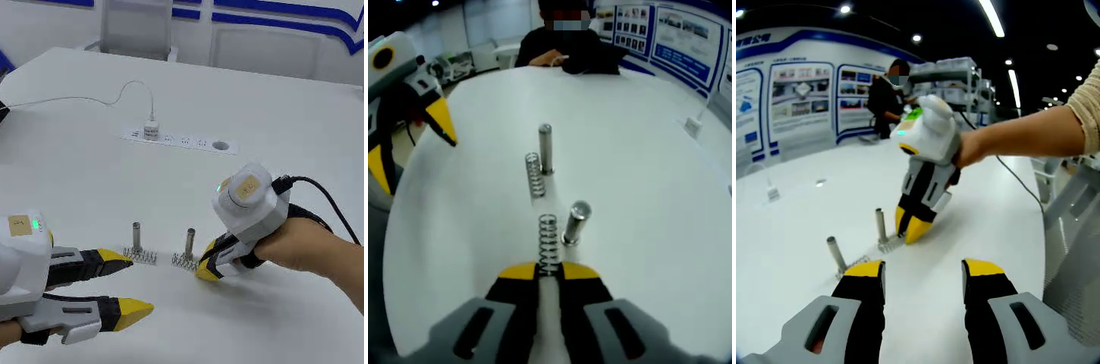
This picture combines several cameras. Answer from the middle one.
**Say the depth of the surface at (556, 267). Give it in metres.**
About 0.117 m from the camera.

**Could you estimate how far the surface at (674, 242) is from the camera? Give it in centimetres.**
Depth: 12.2 cm.

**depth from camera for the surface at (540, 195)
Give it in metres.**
0.158 m or so.

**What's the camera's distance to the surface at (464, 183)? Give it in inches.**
6.7 in from the camera.

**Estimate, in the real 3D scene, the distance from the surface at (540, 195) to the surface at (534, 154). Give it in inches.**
It comes to 2.3 in.

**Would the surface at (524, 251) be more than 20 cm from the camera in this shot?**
No

